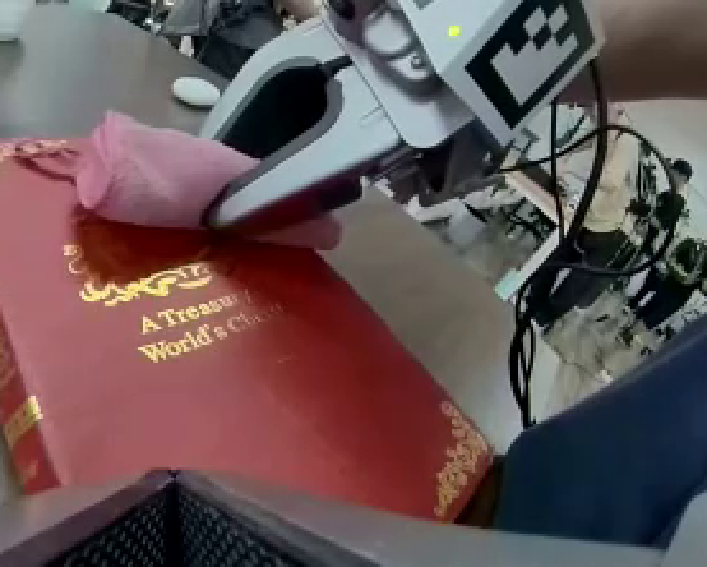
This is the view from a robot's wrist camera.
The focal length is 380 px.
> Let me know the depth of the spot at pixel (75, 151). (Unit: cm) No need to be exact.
17 centimetres.
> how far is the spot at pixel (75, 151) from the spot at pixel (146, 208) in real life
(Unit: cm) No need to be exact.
9 centimetres.
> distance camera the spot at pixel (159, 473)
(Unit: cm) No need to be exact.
9 centimetres.
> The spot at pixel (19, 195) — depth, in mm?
128 millimetres.
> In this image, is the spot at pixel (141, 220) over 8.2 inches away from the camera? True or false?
False.
